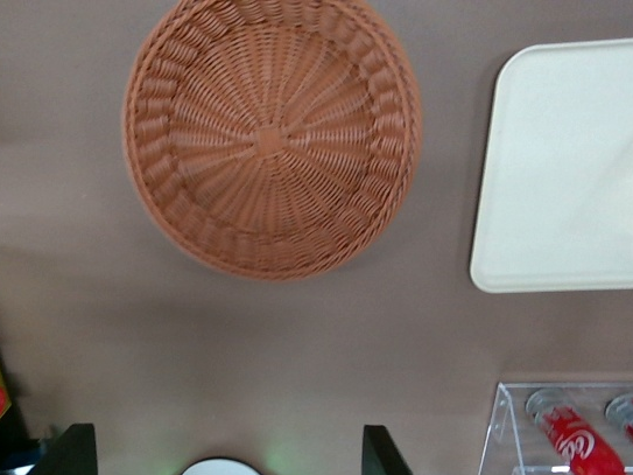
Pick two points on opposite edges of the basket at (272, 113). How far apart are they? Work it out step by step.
Actual span ≈ 28.9 cm
Edge pixels: (125, 140), (420, 140)
Span in pixels = 420 − 125 = 295 px
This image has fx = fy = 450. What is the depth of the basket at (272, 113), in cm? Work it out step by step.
Depth = focal length × actual span / span in pixels = 450 × 28.9 / 295 = 44.1 cm
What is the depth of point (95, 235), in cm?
55.5
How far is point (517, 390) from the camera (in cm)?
61.7
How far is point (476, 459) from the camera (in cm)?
67.8
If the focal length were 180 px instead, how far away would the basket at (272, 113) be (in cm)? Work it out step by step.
Depth = focal length × actual span / span in pixels = 180 × 28.9 / 295 = 17.6 cm
